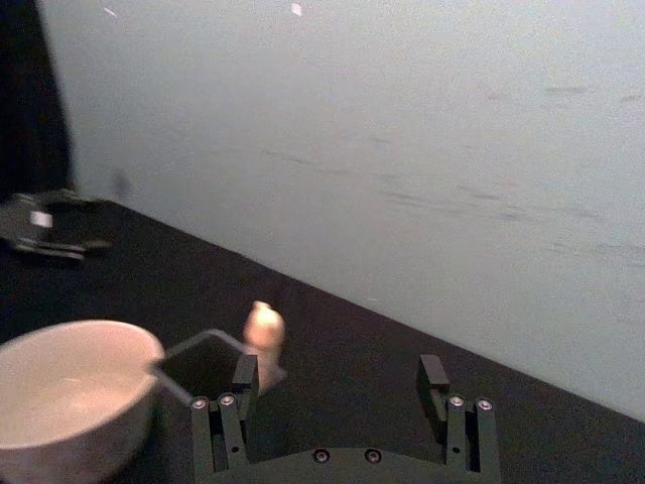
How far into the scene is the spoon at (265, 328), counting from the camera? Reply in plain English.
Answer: The z-distance from the camera to the spoon at (265, 328) is 20.3 cm.
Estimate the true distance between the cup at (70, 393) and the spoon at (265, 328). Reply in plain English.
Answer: The spoon at (265, 328) lies at a distance from the cup at (70, 393) of about 24.5 cm.
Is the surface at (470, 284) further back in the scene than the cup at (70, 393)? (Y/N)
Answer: Y
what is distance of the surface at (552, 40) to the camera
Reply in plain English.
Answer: Seen from the camera, the surface at (552, 40) lies at a depth of 33.7 cm.
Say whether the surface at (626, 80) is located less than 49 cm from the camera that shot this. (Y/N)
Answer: Y
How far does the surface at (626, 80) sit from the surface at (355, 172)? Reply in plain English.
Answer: Measured in 3D, the distance from the surface at (355, 172) to the surface at (626, 80) is 27.4 cm.
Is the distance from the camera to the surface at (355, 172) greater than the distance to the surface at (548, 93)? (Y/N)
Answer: Y
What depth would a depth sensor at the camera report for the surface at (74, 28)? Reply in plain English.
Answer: The depth of the surface at (74, 28) is 79.3 cm.
